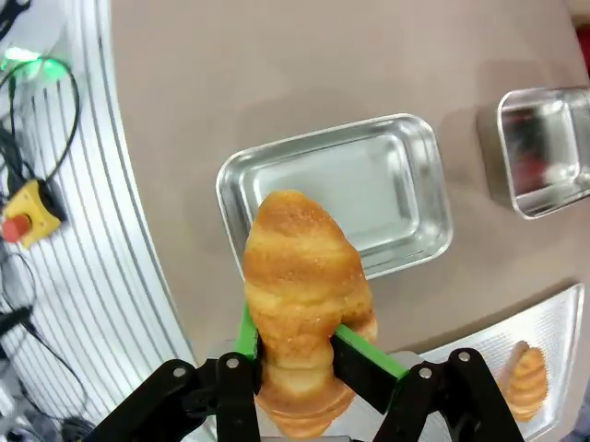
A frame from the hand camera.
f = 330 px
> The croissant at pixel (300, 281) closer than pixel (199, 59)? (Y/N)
Y
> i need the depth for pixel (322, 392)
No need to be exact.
about 117 mm
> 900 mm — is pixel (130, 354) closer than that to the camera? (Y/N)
Y
